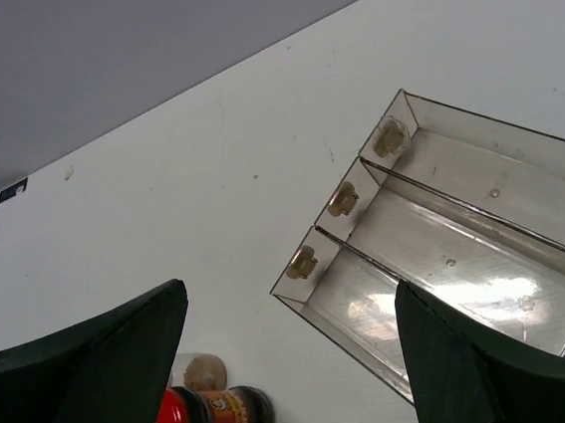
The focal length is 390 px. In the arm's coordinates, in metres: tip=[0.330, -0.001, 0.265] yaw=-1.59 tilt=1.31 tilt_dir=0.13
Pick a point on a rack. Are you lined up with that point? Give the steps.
Rack: at (466, 270)
Going straight down, the gripper lands at: (432, 353)
Offset right in the image ≈ 0.041 m
Offset up in the image ≈ 0.074 m
Image right, in the arm's axes = (cos(yaw), sin(yaw)) = (cos(-1.59), sin(-1.59)) = (-0.019, -1.000)
Image up, in the arm's axes = (-sin(yaw), cos(yaw)) = (1.000, -0.019)
Move = offset right × image right + offset up × image up = 0.041 × (-0.019, -1.000) + 0.074 × (1.000, -0.019) = (0.073, -0.042) m
Goal = tip + move = (0.330, -0.001) + (0.073, -0.042) = (0.403, -0.043) m
Length of the move = √(0.073² + (-0.042)²) = 0.084 m
Lined up (within 0.02 m)? 0.084 ≥ 0.02, so no
